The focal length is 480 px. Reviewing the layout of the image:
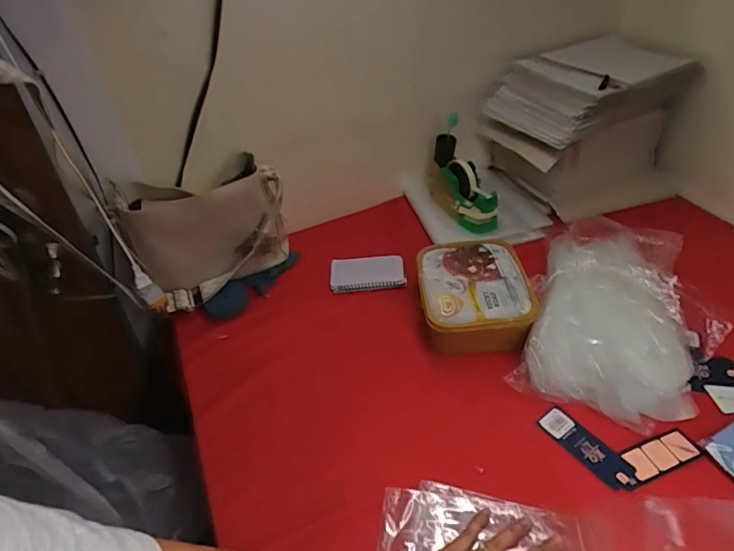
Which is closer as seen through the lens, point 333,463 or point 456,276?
point 333,463

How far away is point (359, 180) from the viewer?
4.096 feet

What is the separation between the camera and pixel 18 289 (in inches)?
27.52

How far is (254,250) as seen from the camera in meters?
0.844

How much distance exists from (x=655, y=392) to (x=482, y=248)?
13.19 inches

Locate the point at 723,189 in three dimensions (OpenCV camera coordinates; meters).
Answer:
(0.735, -0.178, 0.991)

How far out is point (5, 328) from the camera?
74.9cm

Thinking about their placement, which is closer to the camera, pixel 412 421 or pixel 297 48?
pixel 297 48

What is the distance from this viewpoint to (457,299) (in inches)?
29.07

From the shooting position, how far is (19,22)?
59.1 centimetres

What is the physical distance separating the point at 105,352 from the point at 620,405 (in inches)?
34.15

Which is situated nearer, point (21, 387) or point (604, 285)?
point (604, 285)

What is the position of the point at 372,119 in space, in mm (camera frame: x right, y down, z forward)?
(13, -334, 1028)

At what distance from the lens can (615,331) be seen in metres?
0.641

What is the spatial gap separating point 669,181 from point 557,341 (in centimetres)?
63.1

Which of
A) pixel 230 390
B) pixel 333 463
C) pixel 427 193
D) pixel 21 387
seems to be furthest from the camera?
pixel 427 193

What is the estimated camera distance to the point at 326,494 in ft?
1.983

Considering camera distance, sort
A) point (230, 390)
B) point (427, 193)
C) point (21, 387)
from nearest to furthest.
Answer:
point (230, 390) < point (21, 387) < point (427, 193)

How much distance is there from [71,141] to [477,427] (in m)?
0.715

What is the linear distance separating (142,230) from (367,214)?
46.1 cm

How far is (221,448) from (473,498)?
0.345 meters

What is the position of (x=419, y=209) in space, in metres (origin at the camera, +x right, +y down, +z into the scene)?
(0.116, -0.144, 1.055)

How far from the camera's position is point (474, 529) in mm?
546
